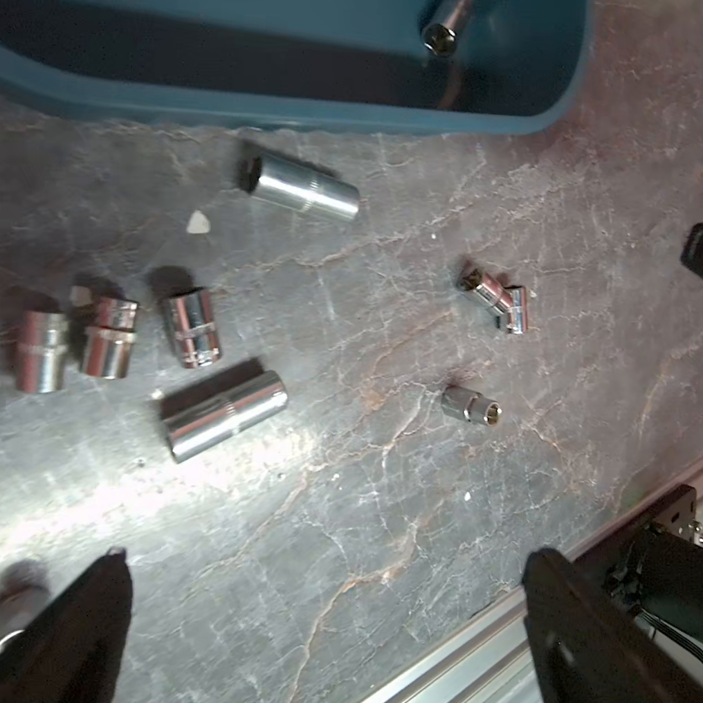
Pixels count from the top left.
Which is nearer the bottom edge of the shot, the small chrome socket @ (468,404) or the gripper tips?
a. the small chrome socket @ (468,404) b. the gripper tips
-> b.
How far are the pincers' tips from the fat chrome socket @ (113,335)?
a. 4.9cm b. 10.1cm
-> b.
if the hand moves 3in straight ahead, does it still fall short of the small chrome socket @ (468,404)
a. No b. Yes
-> b.
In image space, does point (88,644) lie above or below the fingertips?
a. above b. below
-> b.
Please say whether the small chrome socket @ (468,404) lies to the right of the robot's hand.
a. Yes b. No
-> a.
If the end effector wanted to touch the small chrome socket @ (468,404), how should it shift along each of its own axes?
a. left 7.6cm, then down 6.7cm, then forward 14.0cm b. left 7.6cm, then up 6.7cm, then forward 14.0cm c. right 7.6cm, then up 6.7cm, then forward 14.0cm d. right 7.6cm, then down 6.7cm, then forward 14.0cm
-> d.
